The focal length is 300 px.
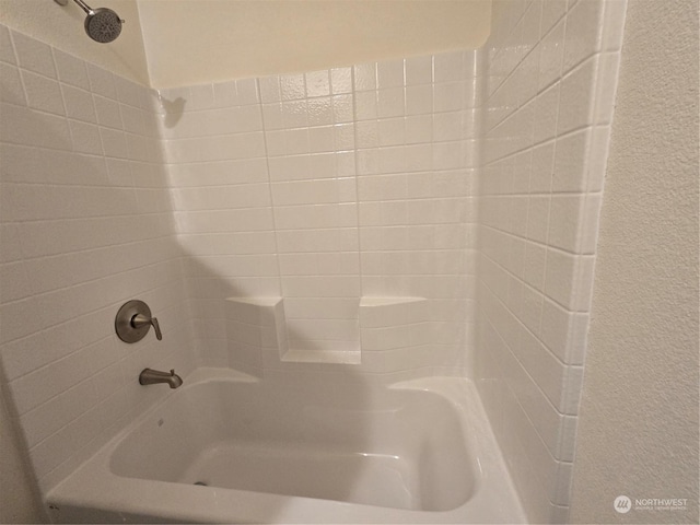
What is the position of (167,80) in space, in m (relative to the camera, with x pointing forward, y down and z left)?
(1.19, -0.73, 0.73)

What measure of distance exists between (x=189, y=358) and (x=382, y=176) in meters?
1.15

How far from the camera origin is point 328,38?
1.07 meters

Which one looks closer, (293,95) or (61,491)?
(61,491)

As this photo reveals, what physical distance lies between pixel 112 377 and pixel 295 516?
733 mm

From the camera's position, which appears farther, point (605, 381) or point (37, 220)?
point (37, 220)

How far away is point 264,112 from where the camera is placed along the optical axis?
1142mm

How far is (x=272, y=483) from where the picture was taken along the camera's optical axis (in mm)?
1181

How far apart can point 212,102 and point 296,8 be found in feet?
1.50

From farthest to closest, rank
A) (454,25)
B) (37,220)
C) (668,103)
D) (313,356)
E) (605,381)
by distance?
(313,356), (454,25), (37,220), (605,381), (668,103)

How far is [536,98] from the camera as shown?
566 millimetres

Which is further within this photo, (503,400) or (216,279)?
(216,279)

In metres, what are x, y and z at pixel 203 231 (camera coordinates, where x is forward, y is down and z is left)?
(1.27, -0.13, 0.62)

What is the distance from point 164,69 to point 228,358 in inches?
48.6

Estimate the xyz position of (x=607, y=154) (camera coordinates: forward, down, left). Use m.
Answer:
(0.42, -0.15, -0.37)

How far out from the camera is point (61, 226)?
0.82 meters

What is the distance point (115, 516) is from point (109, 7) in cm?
156

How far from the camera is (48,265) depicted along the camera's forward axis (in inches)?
30.8

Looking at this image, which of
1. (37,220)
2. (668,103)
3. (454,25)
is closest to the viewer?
(668,103)

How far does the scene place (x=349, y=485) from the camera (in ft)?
3.77

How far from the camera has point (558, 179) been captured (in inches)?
19.6

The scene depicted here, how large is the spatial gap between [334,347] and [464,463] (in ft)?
2.03

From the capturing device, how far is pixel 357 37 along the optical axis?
41.6 inches
